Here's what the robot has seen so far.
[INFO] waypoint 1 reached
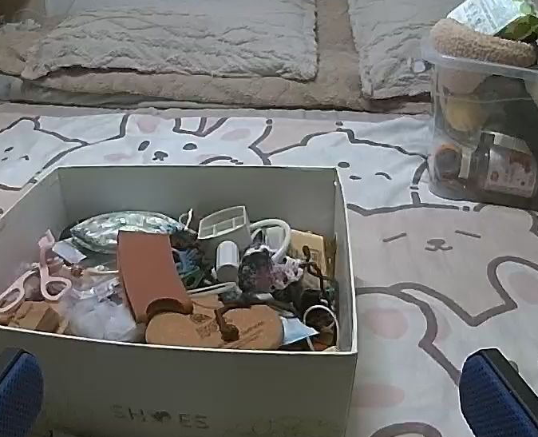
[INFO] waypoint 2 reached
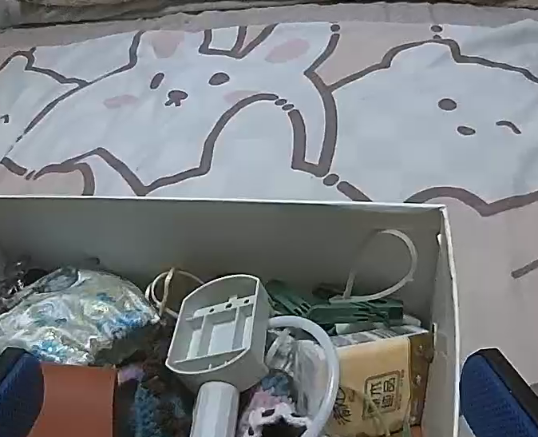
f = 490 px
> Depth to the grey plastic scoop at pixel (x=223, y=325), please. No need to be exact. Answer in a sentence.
Its depth is about 24 centimetres.
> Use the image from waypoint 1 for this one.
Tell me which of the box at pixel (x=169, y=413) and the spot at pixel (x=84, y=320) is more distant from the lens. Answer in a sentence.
The spot at pixel (x=84, y=320) is the more distant one.
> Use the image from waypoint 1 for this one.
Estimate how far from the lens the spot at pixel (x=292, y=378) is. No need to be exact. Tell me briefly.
Looks like 27 centimetres.
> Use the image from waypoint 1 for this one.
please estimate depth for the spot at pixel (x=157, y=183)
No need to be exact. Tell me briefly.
50 centimetres from the camera.
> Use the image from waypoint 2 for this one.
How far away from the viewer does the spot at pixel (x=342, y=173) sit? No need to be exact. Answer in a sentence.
The spot at pixel (x=342, y=173) sits about 42 centimetres away.
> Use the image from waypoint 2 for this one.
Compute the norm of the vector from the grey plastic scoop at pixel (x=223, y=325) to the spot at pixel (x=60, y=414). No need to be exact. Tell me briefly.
Roughly 9 centimetres.
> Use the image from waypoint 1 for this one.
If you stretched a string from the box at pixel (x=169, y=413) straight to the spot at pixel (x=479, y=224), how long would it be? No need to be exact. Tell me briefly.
48 centimetres
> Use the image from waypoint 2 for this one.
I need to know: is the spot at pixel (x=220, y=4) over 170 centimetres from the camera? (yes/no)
no
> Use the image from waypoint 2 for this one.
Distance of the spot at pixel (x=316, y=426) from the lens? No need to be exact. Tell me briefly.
Approximately 19 centimetres.
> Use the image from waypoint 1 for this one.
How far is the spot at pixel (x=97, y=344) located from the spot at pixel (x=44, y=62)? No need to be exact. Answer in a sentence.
It's about 94 centimetres.
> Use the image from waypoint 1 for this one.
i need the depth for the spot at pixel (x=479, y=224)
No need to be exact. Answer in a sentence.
The depth is 61 centimetres.
